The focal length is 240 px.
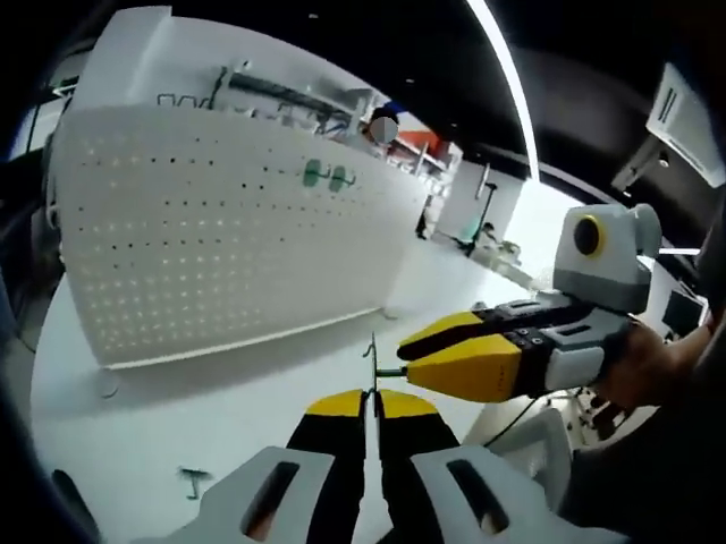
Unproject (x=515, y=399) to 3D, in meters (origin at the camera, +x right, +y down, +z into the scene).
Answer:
(0.367, 0.303, 0.454)

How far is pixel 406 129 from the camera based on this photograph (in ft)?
12.05

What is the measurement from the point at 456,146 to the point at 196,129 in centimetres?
559.7

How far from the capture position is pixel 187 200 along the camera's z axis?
222 millimetres

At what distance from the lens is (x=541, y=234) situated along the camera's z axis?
4.28 m

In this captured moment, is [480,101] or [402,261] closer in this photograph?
[402,261]

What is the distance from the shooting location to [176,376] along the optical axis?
0.27 m

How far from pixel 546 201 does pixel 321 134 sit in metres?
4.89

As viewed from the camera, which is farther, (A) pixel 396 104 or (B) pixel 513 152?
(B) pixel 513 152

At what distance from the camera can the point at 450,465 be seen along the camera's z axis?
0.05 m

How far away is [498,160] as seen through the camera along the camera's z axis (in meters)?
4.47

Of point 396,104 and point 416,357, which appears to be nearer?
point 416,357

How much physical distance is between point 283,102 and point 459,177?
4058 millimetres

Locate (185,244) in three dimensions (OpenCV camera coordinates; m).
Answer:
(-0.234, -0.042, 0.245)

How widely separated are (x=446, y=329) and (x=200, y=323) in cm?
36.1

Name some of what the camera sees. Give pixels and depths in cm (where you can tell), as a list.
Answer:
- thin metal hook [374, 362]
- white table [227, 419]: 25.1 cm
- tall white pegboard [216, 238]: 27.6 cm
- small dark hook [193, 481]

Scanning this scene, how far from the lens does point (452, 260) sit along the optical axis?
1660 millimetres

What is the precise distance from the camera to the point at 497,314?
12.8 centimetres
